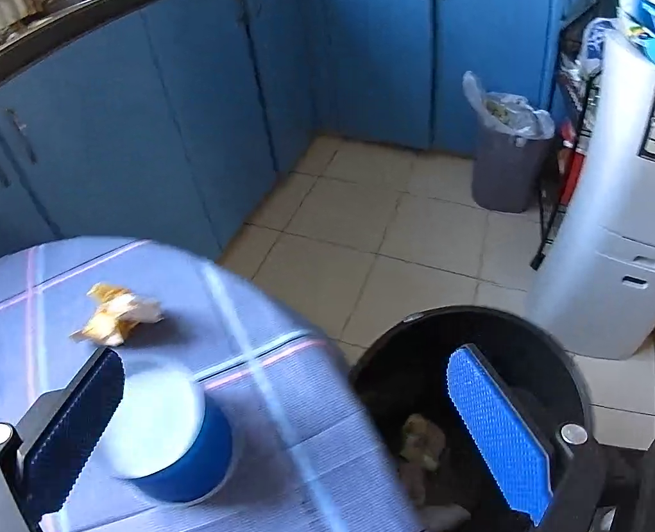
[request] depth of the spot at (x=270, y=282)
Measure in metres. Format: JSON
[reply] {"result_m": 1.082}
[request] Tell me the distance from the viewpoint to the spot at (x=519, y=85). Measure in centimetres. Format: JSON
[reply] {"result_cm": 109.0}
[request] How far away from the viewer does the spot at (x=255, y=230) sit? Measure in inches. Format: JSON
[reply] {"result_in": 48.1}
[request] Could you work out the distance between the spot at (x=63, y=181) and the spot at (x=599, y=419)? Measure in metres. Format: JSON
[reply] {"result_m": 1.232}
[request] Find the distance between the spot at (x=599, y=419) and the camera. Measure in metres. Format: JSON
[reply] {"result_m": 0.728}
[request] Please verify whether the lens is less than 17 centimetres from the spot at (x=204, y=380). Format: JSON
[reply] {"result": false}
